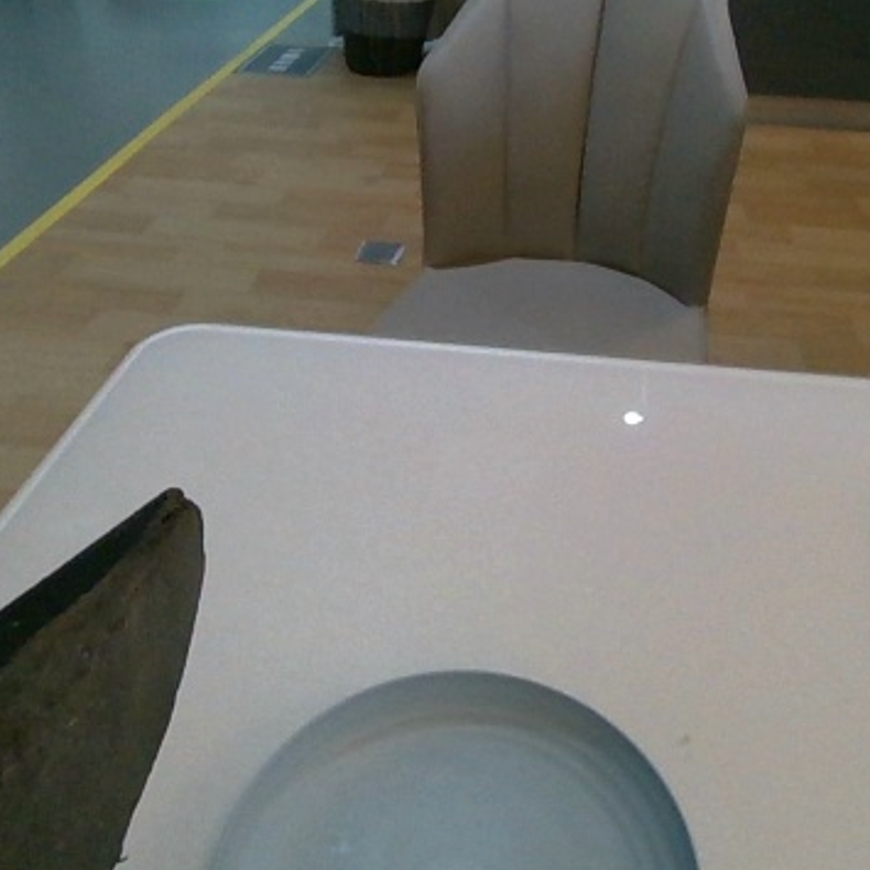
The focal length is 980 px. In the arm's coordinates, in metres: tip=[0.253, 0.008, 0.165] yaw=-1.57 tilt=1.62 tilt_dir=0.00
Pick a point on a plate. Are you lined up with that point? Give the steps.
Plate: at (439, 785)
Where the gripper would land, going straight down: below the picture
Offset right in the picture ≈ -0.029 m
Offset up in the picture ≈ 0.218 m
Picture right, in the arm's axes = (cos(yaw), sin(yaw)) = (cos(-1.57), sin(-1.57)) = (0.001, -1.000)
Picture up, in the arm's axes = (-sin(yaw), cos(yaw)) = (1.000, 0.001)
Move = offset right × picture right + offset up × picture up = -0.029 × (0.001, -1.000) + 0.218 × (1.000, 0.001) = (0.218, 0.029) m
Target = tip + move = (0.253, 0.008) + (0.218, 0.029) = (0.471, 0.037) m
Length of the move = √(0.218² + 0.029²) = 0.220 m
Lined up (within 0.02 m)? 0.220 ≥ 0.02, so no
